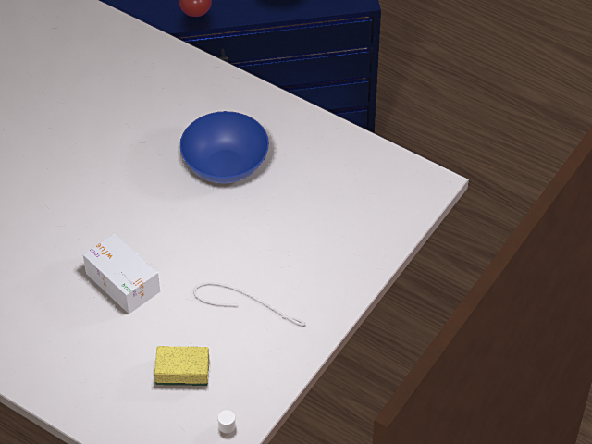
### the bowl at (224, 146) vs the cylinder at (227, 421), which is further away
bowl

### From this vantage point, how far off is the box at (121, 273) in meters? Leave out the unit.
2.80

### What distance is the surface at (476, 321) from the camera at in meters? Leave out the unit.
2.13

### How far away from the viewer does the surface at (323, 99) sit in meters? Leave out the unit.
3.93

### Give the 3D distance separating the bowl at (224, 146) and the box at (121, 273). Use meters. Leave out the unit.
0.39

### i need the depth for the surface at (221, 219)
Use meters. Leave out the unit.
2.95

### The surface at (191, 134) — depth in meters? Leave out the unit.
3.03

